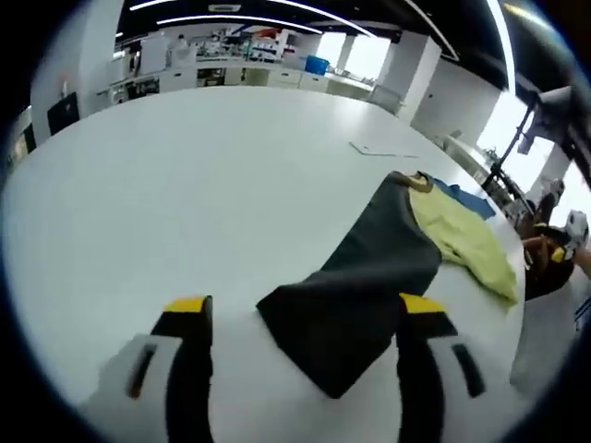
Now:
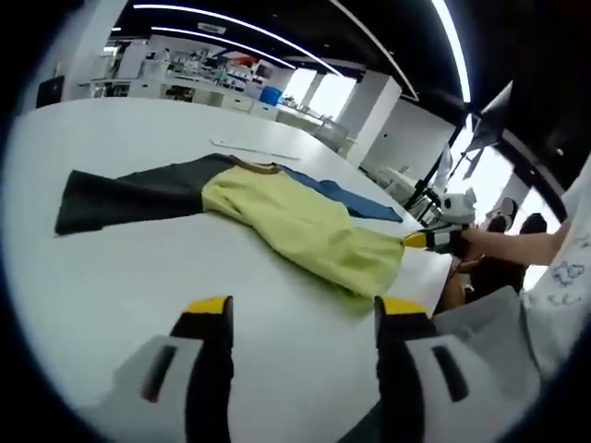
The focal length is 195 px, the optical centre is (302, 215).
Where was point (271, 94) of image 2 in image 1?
[318, 64]
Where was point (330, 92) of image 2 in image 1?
[365, 54]
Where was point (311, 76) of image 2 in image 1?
[341, 38]
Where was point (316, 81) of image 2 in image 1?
[347, 43]
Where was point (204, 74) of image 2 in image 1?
[230, 52]
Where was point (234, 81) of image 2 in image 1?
[260, 54]
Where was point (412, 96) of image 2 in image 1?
[452, 56]
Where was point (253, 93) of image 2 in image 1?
[296, 64]
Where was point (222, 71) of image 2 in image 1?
[248, 46]
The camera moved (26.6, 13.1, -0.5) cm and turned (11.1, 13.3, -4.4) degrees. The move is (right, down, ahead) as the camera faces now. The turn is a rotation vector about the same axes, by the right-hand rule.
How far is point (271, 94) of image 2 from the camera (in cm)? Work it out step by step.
In image 1: (318, 64)
Lens distortion: too large to triangulate
Depth by eye ~ 227.8 cm
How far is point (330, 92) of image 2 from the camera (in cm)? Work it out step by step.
In image 1: (365, 54)
Lens distortion: too large to triangulate
Depth by eye ~ 518.2 cm
